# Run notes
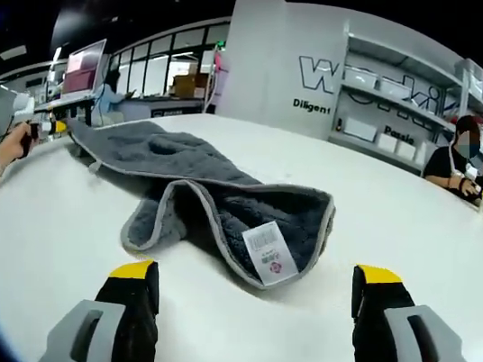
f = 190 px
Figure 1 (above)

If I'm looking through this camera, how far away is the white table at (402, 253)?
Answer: The depth is 0.18 m.
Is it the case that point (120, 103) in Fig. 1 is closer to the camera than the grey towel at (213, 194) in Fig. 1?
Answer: no
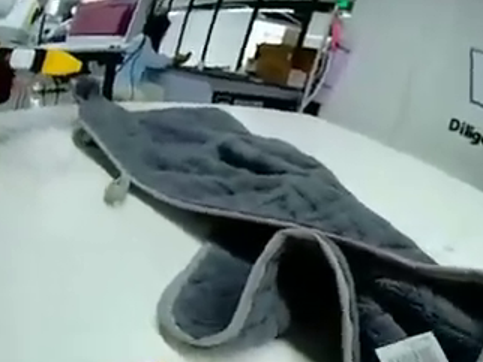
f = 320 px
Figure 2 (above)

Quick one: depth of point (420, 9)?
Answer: Roughly 2.10 m.
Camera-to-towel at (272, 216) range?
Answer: 0.19 m or so.
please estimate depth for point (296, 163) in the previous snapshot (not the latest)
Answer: Somewhere near 0.45 m.
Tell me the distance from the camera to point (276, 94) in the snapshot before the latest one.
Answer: About 2.42 m.
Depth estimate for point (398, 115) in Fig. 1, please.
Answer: It's roughly 1.72 m from the lens.
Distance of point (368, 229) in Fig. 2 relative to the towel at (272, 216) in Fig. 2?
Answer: Approximately 0.06 m.
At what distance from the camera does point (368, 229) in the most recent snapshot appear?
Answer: The depth is 0.16 m.
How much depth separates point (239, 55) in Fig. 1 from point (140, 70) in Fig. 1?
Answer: It's 1.76 m deeper.
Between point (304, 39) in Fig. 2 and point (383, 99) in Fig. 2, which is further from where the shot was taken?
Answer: Point (304, 39) in Fig. 2 is farther.
